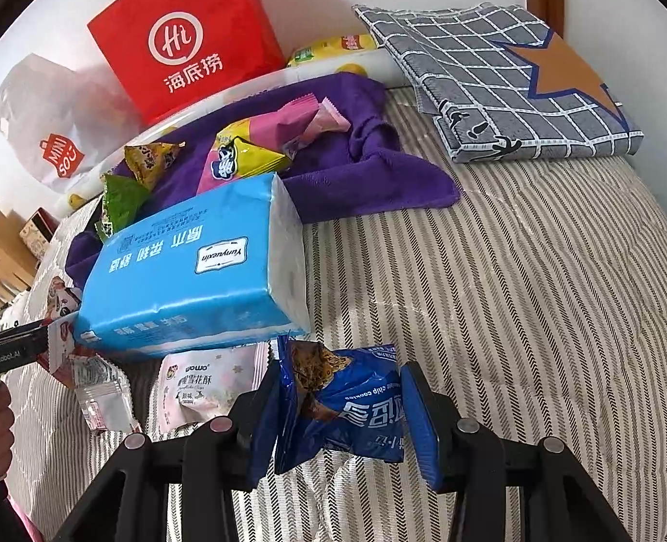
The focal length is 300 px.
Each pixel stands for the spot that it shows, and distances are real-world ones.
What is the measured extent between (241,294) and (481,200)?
17.2 centimetres

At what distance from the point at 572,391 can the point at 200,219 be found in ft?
0.728

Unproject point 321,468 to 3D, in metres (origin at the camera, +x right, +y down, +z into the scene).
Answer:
(-0.007, 0.096, 0.122)

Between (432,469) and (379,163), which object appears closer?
(432,469)

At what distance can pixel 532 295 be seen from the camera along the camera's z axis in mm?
146

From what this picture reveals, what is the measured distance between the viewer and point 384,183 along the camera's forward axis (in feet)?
0.611

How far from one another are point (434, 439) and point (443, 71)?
27.9 centimetres

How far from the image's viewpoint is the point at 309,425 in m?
0.095

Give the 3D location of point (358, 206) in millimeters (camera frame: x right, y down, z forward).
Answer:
(17, -44, 200)

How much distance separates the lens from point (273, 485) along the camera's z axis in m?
0.121

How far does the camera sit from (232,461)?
61 millimetres

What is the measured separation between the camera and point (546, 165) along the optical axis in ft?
0.657

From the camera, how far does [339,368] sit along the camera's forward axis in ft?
0.346

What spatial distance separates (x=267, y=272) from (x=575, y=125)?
12.18 inches

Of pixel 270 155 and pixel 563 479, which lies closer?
pixel 563 479

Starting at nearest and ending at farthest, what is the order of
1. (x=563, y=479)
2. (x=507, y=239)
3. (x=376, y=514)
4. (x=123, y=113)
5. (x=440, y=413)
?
1. (x=563, y=479)
2. (x=440, y=413)
3. (x=376, y=514)
4. (x=507, y=239)
5. (x=123, y=113)

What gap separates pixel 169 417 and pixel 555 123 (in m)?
0.377

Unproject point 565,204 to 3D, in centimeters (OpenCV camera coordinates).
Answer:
(17.7, -5.5, 17.4)

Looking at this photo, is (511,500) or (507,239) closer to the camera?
(511,500)

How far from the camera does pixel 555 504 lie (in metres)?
0.036

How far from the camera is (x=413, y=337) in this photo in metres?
0.152

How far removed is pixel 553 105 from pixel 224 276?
33.2 centimetres

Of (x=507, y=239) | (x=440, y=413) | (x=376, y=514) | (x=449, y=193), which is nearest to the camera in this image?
(x=440, y=413)
